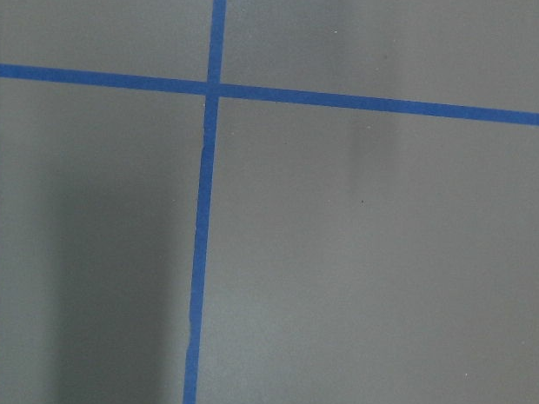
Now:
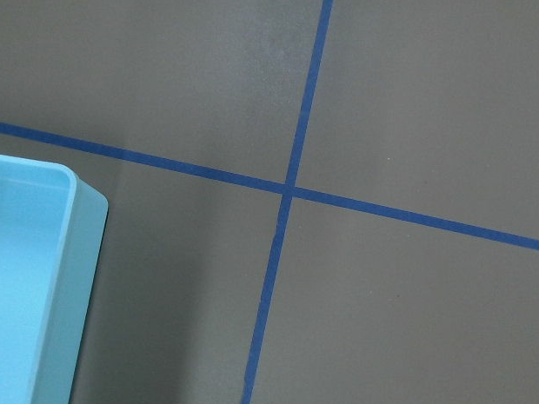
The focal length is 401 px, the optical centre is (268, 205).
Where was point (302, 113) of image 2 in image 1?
out of view
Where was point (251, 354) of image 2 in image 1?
[194, 290]
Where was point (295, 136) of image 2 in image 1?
[212, 18]
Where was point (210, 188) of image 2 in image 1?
[114, 99]
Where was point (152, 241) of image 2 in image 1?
[53, 173]
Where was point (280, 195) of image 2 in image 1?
[203, 97]
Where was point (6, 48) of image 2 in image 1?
out of view
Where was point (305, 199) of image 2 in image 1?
[235, 97]
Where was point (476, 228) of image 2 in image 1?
[454, 107]
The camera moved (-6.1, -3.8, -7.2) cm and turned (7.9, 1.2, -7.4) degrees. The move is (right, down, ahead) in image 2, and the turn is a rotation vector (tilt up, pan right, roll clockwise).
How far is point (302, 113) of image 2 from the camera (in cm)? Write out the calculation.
Same point in image 1: out of view, so can't triangulate
Depth by eye ≈ 40.6 cm
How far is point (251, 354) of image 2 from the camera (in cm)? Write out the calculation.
Same point in image 1: (194, 290)
Lens distortion: small
Corrected for the turn = (194, 290) rotated by (-7.9, -1.2, 7.4) degrees = (168, 339)
Parallax in x = 168 − 251 = -83 px
Pixels from centre = 168 − 268 = -100 px
Depth = (focal length × move right − pixels from centre × move ahead) ÷ parallax = (401 × (-6.1) − (-100) × (-7.2)) ÷ (-83) = (-2446.1 − 720) ÷ (-83) = -3166.1 ÷ (-83) = 38.1 cm
